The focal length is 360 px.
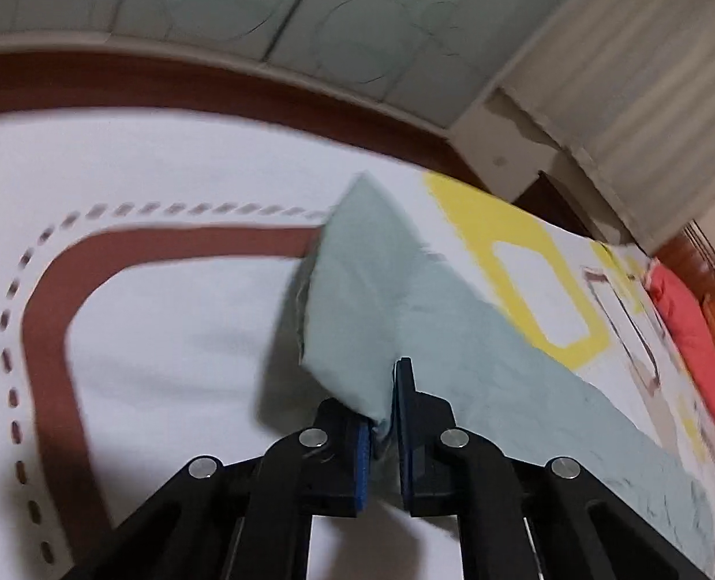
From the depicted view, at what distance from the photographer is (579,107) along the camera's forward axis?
1.457m

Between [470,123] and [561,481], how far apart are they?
2428 millimetres

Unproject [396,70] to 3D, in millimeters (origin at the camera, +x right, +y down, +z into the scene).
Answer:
(186, -1153, 1617)

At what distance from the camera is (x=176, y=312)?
118 mm

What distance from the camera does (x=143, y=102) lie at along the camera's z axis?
3.197ft

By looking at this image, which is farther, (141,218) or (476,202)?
(476,202)

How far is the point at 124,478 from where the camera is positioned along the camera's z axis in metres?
0.077

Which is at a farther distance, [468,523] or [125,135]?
[125,135]

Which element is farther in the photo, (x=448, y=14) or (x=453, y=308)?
(x=448, y=14)

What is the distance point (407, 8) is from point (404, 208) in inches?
64.39

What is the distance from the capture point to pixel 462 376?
167 millimetres

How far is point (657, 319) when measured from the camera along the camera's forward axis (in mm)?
809

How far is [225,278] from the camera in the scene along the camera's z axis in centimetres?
13.9

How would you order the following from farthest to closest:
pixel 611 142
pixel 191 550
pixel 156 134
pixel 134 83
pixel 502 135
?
pixel 502 135 → pixel 611 142 → pixel 134 83 → pixel 156 134 → pixel 191 550

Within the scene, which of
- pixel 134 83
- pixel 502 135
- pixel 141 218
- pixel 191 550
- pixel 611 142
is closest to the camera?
pixel 191 550

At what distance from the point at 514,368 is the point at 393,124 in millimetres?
2024

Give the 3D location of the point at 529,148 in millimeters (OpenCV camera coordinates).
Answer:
(988, -829, 1791)

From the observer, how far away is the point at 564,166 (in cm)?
163.9

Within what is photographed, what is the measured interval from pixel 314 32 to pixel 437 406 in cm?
166.7

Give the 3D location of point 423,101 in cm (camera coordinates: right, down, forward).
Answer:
(37.3, -111.7, 188.4)

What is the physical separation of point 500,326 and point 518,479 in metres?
0.163

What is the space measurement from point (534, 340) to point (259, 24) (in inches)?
61.39

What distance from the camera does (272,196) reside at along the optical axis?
0.182 m
